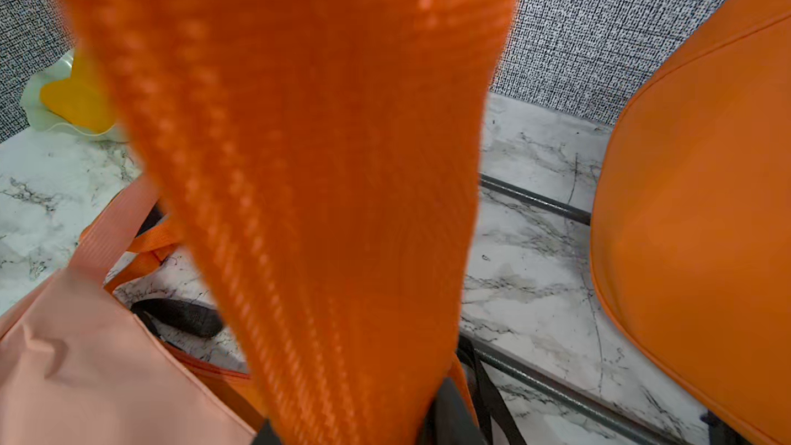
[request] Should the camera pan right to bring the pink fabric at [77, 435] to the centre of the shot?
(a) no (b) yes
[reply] (a) no
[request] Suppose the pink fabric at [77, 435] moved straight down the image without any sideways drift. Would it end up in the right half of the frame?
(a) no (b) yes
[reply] (a) no
